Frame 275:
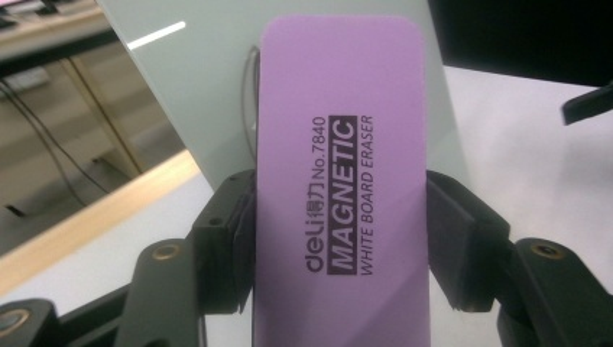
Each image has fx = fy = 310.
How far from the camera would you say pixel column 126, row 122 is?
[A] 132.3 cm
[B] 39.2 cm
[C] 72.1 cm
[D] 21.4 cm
[A]

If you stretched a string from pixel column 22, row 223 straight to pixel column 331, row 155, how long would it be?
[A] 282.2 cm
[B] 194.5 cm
[B]

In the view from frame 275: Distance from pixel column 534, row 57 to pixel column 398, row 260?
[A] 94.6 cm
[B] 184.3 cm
[A]

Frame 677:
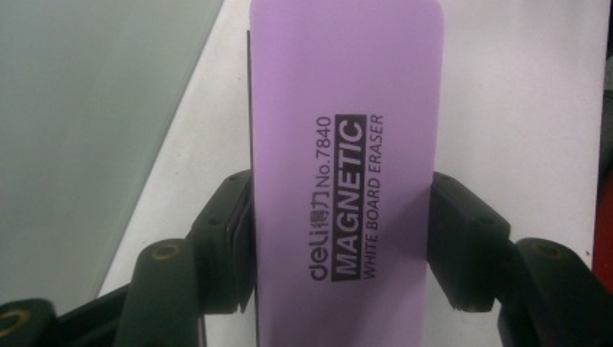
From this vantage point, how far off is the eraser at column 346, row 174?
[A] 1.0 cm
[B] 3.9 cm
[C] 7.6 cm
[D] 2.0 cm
[C]

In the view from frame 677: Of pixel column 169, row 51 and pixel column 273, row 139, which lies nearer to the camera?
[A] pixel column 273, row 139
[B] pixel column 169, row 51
[A]

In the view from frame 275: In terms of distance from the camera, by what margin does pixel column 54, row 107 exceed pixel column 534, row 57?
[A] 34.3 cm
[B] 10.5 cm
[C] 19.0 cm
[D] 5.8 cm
[A]

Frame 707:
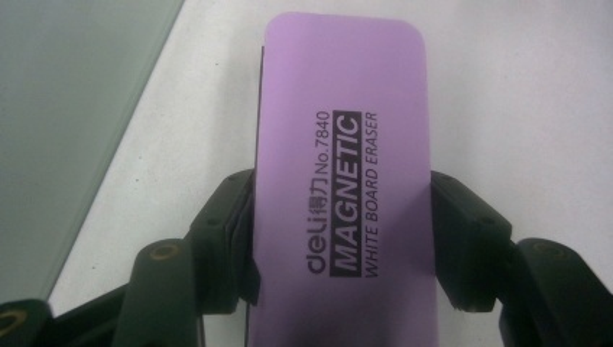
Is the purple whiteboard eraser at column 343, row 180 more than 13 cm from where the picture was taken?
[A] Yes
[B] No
[B]

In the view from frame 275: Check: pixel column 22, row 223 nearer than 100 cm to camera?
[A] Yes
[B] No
[B]

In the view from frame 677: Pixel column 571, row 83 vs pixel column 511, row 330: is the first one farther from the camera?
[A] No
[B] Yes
[B]

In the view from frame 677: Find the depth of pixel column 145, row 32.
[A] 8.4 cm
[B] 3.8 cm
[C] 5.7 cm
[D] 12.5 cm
[D]

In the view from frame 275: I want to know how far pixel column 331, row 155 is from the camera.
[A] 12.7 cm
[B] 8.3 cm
[B]

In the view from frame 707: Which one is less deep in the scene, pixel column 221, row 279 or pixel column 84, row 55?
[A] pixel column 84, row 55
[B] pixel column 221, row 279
[B]

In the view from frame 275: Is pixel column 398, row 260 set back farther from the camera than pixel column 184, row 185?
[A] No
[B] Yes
[A]

